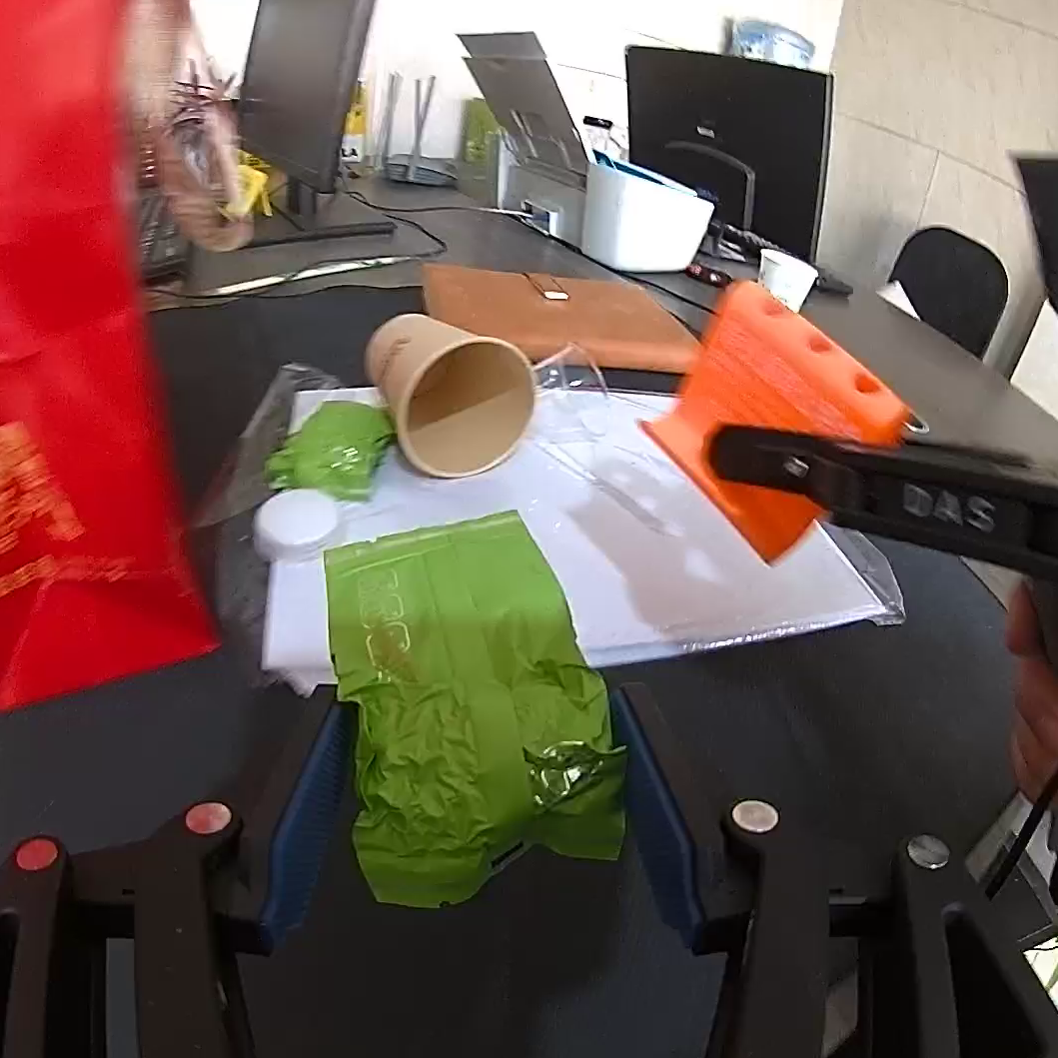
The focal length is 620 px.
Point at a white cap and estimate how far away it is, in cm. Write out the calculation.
Location: (296, 525)
Edge pixels: (254, 526), (339, 522)
Span in the image = √((339 - 254)² + (526 - 522)²) = 85 px
Real span ≈ 3.7 cm
Distance = focal length × real span / span in the image = 620 × 3.7 / 85 = 27.0 cm
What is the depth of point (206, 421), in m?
0.34
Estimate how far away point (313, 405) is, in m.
0.35
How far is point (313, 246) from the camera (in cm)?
62.5
